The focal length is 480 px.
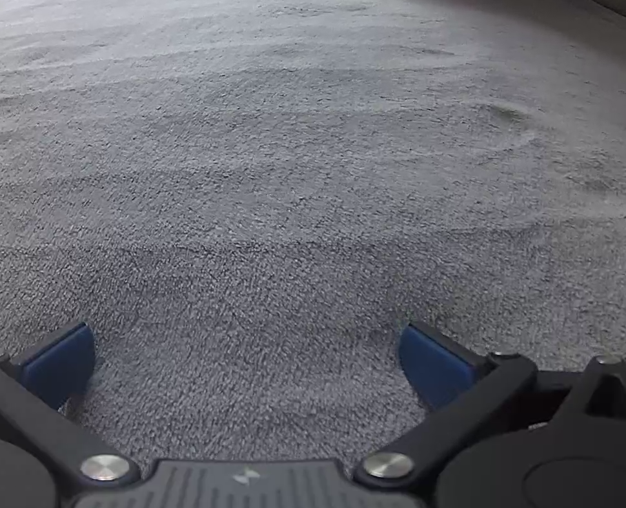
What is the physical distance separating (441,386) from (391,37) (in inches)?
13.99

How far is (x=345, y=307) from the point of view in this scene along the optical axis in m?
0.15

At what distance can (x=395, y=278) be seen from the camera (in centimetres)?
15.8

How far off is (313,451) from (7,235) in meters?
0.14

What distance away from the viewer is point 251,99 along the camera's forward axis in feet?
0.86

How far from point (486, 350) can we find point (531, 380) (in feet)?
0.18

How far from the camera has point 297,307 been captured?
0.15 metres

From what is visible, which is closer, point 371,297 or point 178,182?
point 371,297

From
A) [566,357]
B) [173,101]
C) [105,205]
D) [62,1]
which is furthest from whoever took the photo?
[62,1]

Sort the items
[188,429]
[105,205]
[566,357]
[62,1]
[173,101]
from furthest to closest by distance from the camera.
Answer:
[62,1], [173,101], [105,205], [566,357], [188,429]

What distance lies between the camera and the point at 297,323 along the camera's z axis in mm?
142

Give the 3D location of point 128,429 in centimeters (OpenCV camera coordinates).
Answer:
(-4.6, 4.6, 11.0)

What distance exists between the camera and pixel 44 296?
140 mm

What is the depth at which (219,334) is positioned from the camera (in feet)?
0.45

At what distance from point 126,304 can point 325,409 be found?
0.228ft

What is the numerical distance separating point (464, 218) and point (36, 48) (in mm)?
393

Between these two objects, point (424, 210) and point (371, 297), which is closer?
point (371, 297)

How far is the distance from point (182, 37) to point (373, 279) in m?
0.31

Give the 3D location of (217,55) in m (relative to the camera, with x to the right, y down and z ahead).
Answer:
(-0.067, -0.143, 0.319)

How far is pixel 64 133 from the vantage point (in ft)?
0.74

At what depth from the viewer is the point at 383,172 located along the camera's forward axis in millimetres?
209

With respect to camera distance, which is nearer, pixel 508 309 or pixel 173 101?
pixel 508 309

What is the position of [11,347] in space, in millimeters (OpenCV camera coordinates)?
(-90, 31, 123)
